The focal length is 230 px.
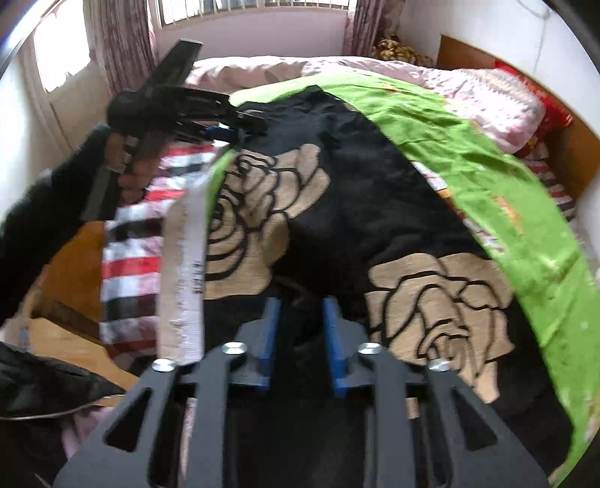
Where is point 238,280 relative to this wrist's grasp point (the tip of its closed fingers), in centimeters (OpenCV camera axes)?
(-4.0, -1.7, 1.2)

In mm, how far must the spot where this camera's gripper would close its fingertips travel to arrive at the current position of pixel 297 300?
8

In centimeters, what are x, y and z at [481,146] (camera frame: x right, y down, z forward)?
(28.5, -16.2, 25.8)

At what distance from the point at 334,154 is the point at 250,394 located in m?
0.20

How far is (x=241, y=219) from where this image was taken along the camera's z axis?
0.17 metres

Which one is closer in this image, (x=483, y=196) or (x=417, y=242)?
(x=417, y=242)

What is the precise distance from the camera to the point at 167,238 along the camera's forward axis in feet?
0.53

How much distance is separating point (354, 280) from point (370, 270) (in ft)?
0.04

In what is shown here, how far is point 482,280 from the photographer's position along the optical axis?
128mm

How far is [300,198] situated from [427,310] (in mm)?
119

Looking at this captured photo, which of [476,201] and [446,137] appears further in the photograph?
[446,137]

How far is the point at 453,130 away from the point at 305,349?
37.0cm

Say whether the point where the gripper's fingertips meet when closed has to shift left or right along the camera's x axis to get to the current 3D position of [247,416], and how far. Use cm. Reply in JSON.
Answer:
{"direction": "left", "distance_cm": 3.0}

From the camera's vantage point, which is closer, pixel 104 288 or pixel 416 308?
pixel 416 308

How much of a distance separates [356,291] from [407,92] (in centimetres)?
40.5

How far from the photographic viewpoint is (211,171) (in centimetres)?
20.9

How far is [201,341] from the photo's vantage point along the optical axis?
0.12 meters

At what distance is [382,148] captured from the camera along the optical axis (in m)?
0.21

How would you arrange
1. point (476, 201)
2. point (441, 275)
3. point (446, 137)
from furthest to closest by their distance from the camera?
point (446, 137), point (476, 201), point (441, 275)

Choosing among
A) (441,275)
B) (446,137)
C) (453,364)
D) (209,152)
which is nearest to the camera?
(453,364)

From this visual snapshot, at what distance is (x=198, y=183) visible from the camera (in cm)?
19.5

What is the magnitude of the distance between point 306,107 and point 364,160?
5.73 inches

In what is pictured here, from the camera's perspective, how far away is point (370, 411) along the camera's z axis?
55 mm

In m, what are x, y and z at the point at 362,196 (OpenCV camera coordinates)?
(0.047, -0.041, 0.174)

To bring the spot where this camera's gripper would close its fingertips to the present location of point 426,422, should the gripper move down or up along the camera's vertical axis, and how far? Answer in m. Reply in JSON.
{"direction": "down", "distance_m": 0.020}

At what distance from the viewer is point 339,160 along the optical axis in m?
0.20

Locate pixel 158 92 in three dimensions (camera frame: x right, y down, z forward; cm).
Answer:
(-13.7, -15.0, 15.4)
